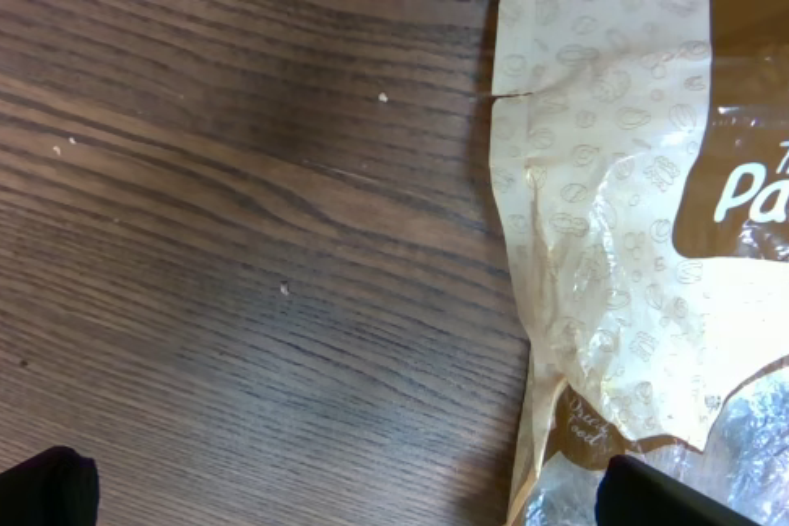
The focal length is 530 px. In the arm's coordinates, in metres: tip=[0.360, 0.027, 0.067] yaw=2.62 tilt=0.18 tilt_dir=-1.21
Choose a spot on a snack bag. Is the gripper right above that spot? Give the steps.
Snack bag: pixel (676, 116)
Going straight down, the gripper lands at: (370, 321)
Gap right in the image ≈ 0.066 m
Gap up in the image ≈ 0.062 m
Image right, in the arm's axes = (cos(yaw), sin(yaw)) = (cos(2.62), sin(2.62)) = (-0.867, 0.498)
Image up, in the arm's axes = (-sin(yaw), cos(yaw)) = (-0.498, -0.867)
Move = gap right * image right + gap up * image up = 0.066 * (-0.867, 0.498) + 0.062 * (-0.498, -0.867) = (-0.088, -0.021) m
Target = tip + move = (0.360, 0.027) + (-0.088, -0.021) = (0.272, 0.006) m
Distance to move = sqrt((-0.088)^2 + (-0.021)^2) = 0.090 m
Lined up (within 0.02 m)? 0.090 >= 0.02, so no
